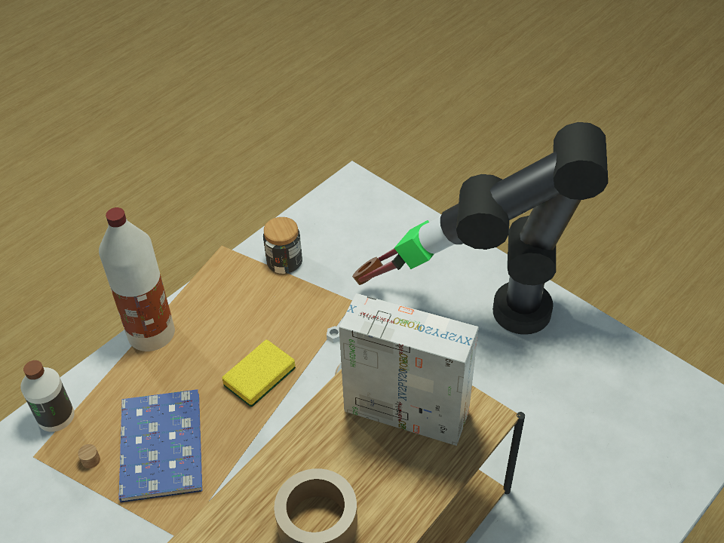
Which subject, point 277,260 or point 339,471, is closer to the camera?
point 339,471

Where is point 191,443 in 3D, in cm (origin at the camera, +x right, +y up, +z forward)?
(-28.6, -28.8, 159.1)

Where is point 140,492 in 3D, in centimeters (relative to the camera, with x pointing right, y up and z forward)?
(-35.7, -35.6, 153.2)

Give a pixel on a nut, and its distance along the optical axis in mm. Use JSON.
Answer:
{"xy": [332, 331], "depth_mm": 1750}

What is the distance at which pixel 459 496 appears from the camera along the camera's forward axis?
1522 mm

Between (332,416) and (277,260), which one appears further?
(277,260)

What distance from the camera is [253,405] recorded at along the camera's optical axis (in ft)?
5.414

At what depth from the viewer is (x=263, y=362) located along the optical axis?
5.524 feet

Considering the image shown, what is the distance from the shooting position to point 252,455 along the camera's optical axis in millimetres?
1589

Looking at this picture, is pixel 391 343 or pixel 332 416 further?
pixel 332 416

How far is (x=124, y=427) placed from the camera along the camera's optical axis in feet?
5.297

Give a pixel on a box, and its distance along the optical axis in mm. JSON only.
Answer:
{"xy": [407, 367], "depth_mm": 1243}

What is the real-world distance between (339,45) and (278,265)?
231.1 centimetres

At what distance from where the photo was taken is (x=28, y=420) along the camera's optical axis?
1.645 meters

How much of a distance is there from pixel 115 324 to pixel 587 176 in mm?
1925

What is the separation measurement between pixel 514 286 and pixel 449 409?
0.472 m

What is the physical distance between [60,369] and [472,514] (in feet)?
5.755

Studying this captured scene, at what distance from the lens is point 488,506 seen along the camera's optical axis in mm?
1509

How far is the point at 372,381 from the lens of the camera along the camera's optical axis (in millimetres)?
1298
